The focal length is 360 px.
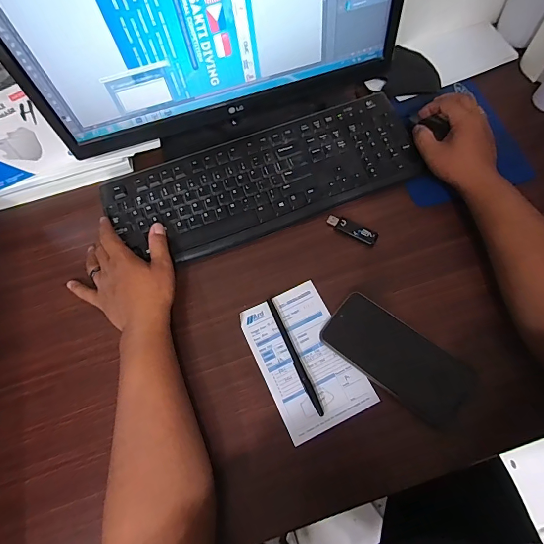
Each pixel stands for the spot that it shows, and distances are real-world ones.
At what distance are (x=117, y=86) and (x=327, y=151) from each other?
278 millimetres

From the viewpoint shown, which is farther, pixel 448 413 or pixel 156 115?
pixel 156 115

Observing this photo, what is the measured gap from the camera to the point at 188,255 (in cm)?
47.8

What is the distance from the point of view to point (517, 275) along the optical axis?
0.41 metres

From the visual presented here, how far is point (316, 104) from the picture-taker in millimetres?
583

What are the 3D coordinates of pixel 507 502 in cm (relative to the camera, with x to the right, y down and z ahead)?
(33.7, 33.0, 51.9)

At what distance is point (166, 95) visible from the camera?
43.8 cm

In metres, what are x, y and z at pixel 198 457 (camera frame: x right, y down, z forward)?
(-0.073, 0.183, 0.357)

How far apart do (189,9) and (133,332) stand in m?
0.34

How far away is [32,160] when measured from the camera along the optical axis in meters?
0.49

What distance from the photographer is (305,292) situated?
18.13 inches

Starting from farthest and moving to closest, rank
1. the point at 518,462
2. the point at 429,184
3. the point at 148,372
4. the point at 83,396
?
the point at 518,462 > the point at 429,184 > the point at 83,396 > the point at 148,372

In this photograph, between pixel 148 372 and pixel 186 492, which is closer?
pixel 186 492

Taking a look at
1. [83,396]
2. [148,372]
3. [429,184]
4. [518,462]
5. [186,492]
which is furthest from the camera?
[518,462]

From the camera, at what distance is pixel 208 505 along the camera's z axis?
34.4cm

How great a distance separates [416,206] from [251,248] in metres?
0.23

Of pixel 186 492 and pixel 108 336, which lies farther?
pixel 108 336

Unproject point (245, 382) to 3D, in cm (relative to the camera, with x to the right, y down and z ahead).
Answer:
(-3.1, 12.8, 42.0)

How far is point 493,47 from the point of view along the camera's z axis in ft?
2.06

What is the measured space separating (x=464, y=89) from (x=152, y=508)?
69.7 cm

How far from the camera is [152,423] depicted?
0.35 metres

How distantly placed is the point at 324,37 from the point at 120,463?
1.678ft

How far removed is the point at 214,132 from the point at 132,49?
197 mm
